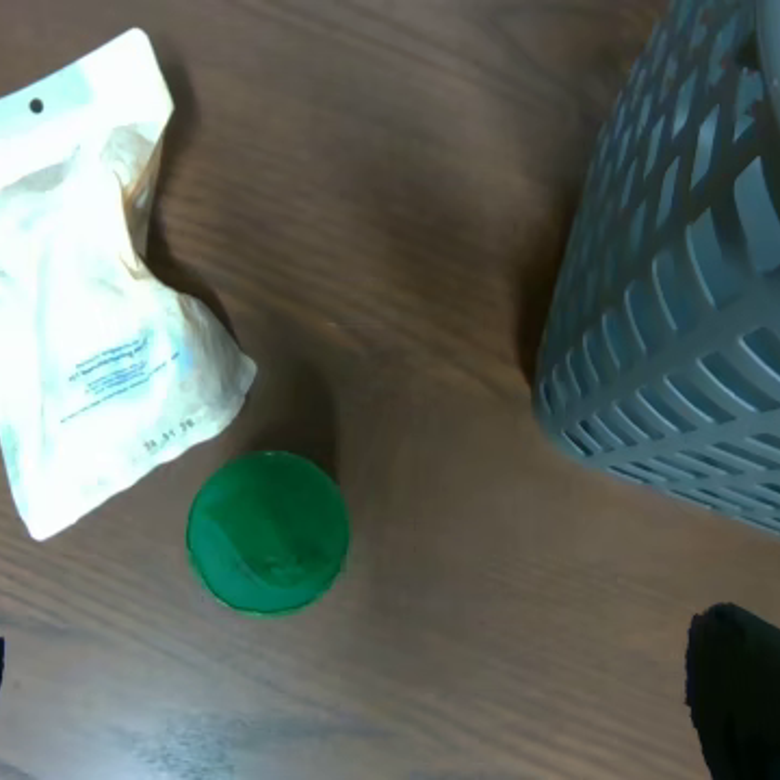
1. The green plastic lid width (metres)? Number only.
0.063
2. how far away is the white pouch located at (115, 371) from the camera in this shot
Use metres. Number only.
0.333
